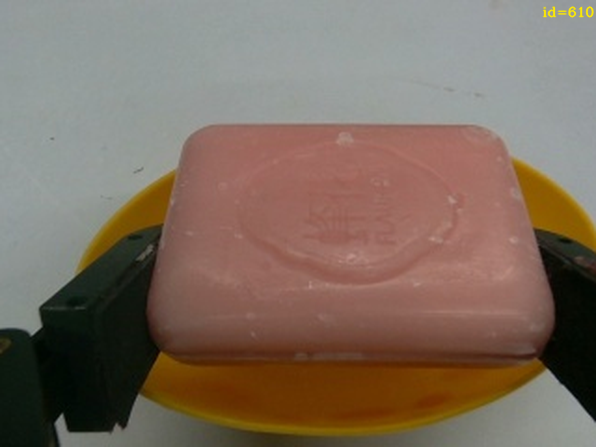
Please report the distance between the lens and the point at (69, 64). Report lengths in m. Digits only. 0.196
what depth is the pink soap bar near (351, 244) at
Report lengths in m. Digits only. 0.073
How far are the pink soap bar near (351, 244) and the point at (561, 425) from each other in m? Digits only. 0.116
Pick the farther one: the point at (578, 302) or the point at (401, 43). point at (401, 43)
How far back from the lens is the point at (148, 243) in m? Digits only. 0.083
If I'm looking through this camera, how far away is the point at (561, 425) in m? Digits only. 0.132
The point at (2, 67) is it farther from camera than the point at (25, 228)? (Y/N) Y.
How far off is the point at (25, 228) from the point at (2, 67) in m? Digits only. 0.092
